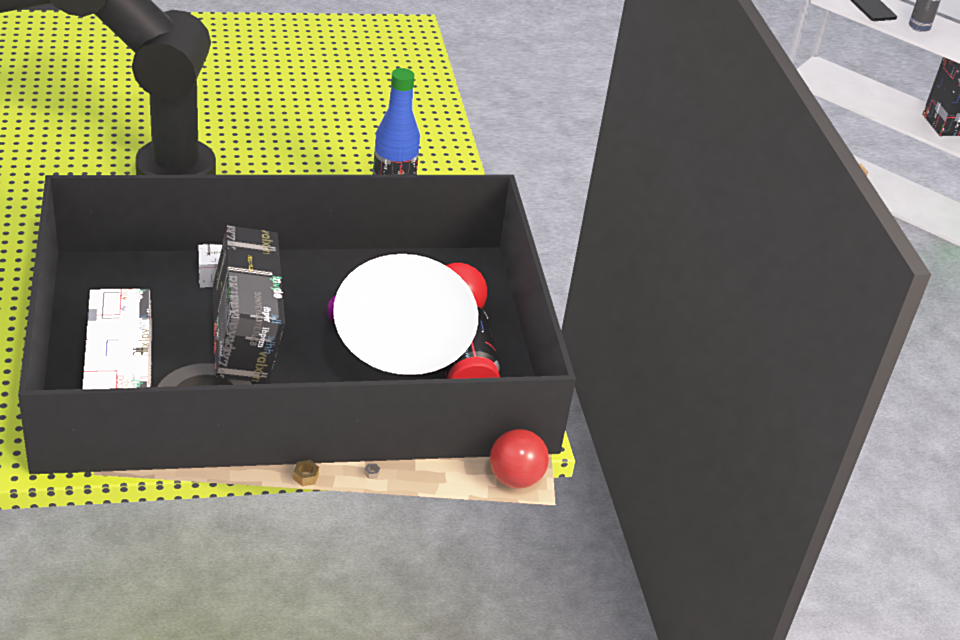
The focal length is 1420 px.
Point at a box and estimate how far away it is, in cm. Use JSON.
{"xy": [118, 339], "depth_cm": 163.4}
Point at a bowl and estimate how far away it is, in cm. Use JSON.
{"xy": [405, 314], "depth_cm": 173.2}
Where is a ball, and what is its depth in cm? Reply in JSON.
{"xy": [519, 458], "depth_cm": 157.9}
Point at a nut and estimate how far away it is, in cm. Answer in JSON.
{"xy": [306, 477], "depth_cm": 158.2}
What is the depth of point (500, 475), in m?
1.59
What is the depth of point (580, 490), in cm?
270.2
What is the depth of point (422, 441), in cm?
162.2
